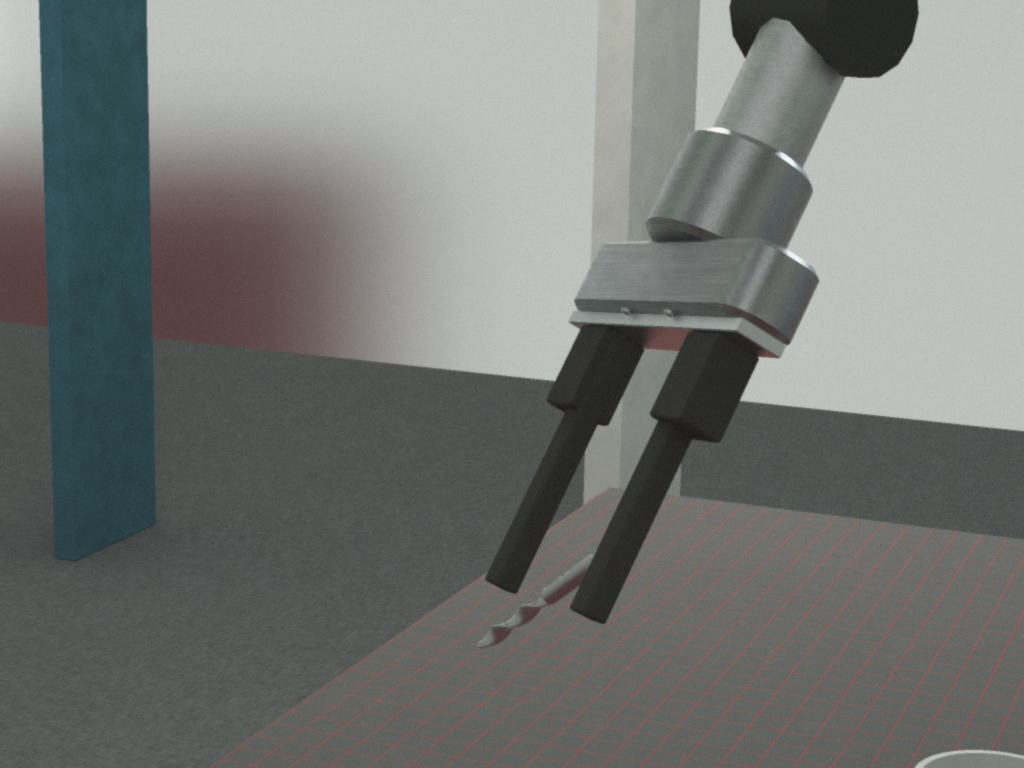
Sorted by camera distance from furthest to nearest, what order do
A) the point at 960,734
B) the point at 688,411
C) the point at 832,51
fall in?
1. the point at 960,734
2. the point at 832,51
3. the point at 688,411

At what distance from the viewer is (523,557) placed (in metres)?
0.794

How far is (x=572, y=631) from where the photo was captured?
47.12 inches

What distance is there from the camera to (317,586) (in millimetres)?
3910

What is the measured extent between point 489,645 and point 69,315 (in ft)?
10.729

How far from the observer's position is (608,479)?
2.513m

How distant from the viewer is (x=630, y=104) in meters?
2.408

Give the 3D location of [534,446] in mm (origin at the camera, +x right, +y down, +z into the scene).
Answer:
(58, 161, 5073)

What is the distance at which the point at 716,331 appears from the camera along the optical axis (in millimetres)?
730

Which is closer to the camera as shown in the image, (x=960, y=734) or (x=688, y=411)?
(x=688, y=411)

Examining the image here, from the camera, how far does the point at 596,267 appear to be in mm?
825

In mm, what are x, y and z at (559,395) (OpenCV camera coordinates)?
(20, 5, 812)

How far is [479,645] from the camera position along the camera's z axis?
783 mm

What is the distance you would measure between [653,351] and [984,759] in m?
1.775

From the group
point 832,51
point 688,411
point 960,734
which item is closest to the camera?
point 688,411

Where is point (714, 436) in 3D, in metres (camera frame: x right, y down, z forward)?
(0.075, 0.019, 0.729)

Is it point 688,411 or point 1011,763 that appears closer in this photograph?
point 688,411

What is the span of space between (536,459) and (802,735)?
3899mm

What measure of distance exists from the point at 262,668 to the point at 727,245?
9.248ft

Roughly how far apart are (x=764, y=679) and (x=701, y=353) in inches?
17.25

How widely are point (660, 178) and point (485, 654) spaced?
1.464m

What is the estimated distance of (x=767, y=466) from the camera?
4.922 metres
